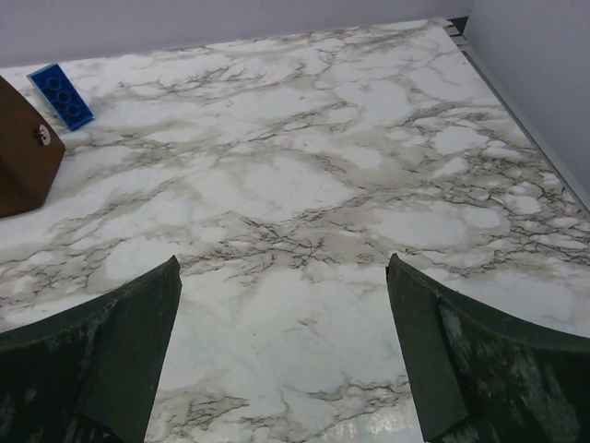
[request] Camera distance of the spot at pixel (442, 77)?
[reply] approximately 44.7 cm
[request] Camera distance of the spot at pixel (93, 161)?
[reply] approximately 39.3 cm
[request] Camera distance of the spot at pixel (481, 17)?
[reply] approximately 51.7 cm
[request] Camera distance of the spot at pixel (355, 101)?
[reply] approximately 42.8 cm
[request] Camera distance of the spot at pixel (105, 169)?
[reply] approximately 38.3 cm
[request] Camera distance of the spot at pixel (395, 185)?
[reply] approximately 34.3 cm
